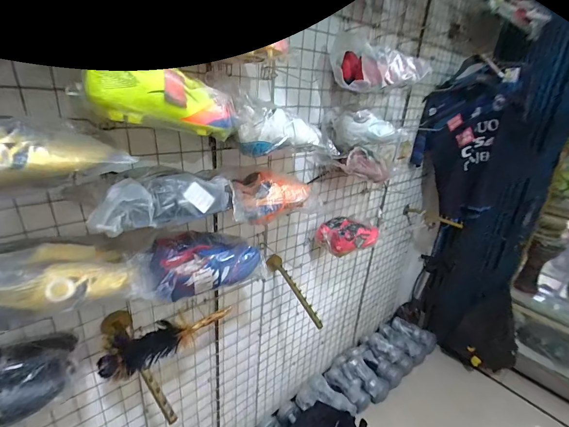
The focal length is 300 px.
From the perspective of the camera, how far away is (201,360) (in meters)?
1.017

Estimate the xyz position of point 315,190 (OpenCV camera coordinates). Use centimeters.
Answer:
(11.6, -8.5, 111.8)

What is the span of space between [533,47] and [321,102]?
1330 mm

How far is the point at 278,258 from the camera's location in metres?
1.050

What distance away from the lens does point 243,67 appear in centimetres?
75.3

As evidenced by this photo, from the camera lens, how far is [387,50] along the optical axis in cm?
82.4

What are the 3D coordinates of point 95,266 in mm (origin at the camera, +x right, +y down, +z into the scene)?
(-338, 94, 531)

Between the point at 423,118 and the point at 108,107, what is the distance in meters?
1.465

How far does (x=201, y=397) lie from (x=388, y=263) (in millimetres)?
1245

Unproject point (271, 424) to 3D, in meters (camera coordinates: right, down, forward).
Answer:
(-0.060, 0.991, 1.389)

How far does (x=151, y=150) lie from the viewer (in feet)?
2.202

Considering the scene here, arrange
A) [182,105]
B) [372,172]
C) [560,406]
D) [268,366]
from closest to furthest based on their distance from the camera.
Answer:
1. [182,105]
2. [372,172]
3. [268,366]
4. [560,406]

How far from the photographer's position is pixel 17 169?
0.391m

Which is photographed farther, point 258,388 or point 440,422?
point 440,422

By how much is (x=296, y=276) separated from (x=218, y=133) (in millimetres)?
785

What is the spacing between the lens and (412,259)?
79.14 inches

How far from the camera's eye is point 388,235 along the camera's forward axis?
1.683 metres

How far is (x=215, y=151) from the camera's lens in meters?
0.774

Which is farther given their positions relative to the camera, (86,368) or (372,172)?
(372,172)

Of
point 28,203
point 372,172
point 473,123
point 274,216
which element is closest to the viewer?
point 28,203

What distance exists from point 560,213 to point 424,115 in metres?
0.911

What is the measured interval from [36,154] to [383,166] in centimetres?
96.6

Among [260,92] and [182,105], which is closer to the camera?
[182,105]
